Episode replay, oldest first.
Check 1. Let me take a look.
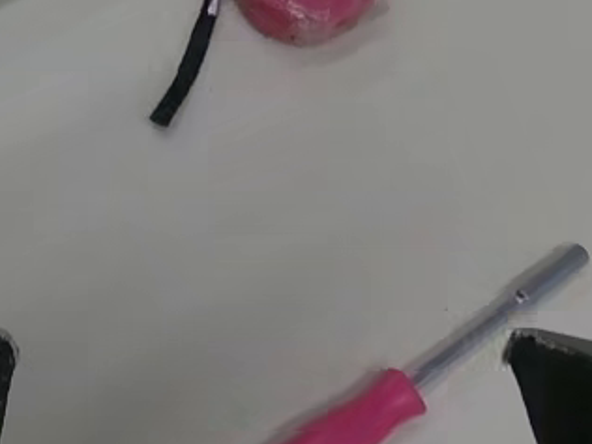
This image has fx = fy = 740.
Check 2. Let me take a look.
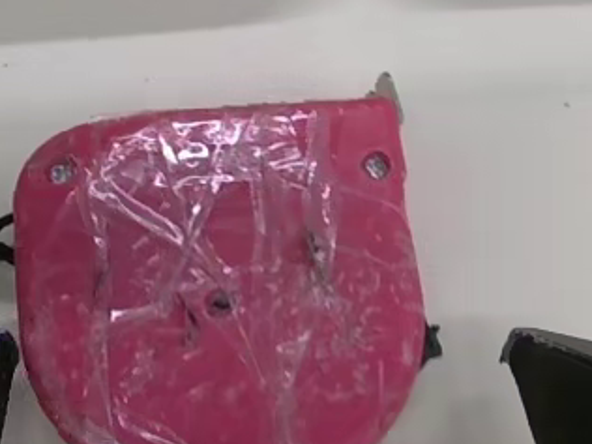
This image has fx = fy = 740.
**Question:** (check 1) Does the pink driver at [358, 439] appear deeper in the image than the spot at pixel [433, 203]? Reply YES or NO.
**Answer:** NO

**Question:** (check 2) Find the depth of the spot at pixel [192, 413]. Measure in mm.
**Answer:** The spot at pixel [192, 413] is at a depth of 90 mm.

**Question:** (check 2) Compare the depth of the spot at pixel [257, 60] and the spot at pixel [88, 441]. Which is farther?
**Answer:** Of the two, the spot at pixel [257, 60] and the spot at pixel [88, 441], the farther is the spot at pixel [257, 60].

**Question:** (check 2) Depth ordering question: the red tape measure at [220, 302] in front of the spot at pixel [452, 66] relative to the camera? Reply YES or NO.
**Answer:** YES

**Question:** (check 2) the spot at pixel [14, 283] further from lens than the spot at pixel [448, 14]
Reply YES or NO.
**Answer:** NO

